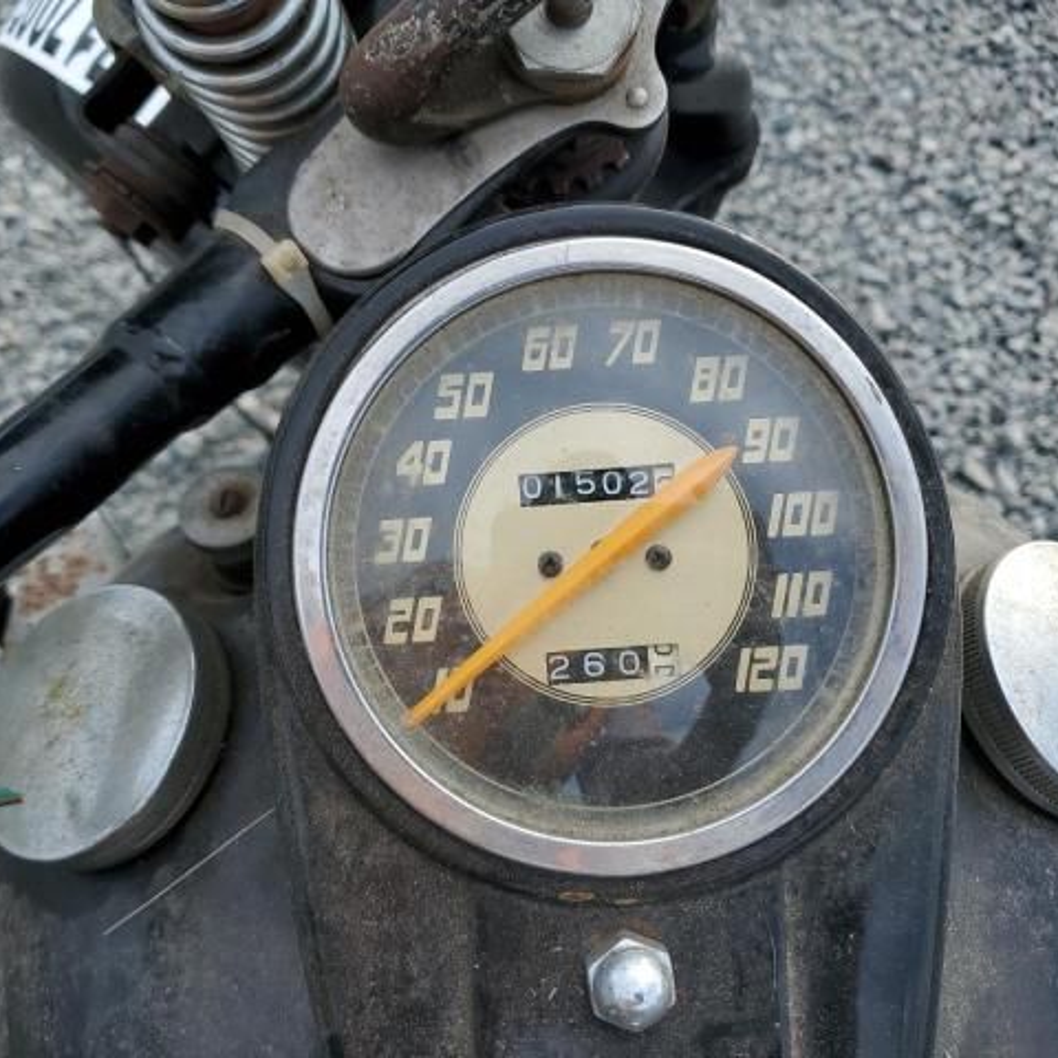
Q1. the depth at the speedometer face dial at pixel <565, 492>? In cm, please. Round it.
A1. 42 centimetres

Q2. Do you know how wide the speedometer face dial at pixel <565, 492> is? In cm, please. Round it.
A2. 12 centimetres

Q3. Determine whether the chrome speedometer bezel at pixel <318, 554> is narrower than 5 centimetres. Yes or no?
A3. no

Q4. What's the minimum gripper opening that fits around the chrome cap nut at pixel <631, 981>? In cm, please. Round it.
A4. 2 centimetres

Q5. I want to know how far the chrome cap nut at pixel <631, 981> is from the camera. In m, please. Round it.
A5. 0.39 metres

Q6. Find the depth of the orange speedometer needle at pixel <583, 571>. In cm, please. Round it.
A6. 41 centimetres

